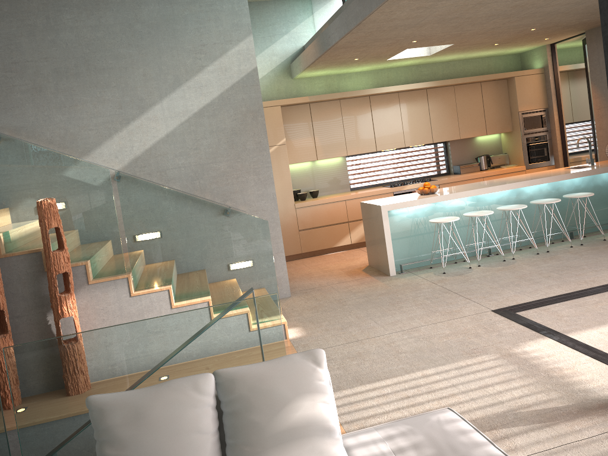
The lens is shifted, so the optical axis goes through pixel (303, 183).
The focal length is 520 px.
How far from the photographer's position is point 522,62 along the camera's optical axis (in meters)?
9.85

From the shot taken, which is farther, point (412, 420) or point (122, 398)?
point (412, 420)

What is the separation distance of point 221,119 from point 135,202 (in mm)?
1794

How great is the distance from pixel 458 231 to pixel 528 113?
3.54m

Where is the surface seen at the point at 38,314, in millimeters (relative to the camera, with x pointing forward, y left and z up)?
(4396, 2226, -1093)

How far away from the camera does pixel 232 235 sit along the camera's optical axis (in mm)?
4819

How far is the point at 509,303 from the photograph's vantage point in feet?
16.4

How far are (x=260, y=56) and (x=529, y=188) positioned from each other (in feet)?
15.4

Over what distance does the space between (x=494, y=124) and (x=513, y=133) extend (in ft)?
1.32

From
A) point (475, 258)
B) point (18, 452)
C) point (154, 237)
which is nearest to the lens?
point (18, 452)

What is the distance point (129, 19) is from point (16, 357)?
4.30 m

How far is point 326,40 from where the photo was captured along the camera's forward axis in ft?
21.9

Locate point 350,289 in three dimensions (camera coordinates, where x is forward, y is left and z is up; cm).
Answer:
(625, -55, -126)

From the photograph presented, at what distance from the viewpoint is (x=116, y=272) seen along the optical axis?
15.1 ft

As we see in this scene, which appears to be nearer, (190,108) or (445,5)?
(445,5)

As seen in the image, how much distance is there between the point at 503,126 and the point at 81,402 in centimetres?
854

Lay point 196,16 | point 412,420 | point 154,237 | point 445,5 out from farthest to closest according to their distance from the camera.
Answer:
point 196,16 → point 445,5 → point 154,237 → point 412,420

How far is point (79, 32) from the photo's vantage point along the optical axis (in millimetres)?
5720

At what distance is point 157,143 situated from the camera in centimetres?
593

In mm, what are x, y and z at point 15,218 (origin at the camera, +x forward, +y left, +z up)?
(4418, 2432, -288)

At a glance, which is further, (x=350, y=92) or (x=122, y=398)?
(x=350, y=92)

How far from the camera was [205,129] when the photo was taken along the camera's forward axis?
6.04 meters

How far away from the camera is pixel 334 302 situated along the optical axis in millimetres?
5817
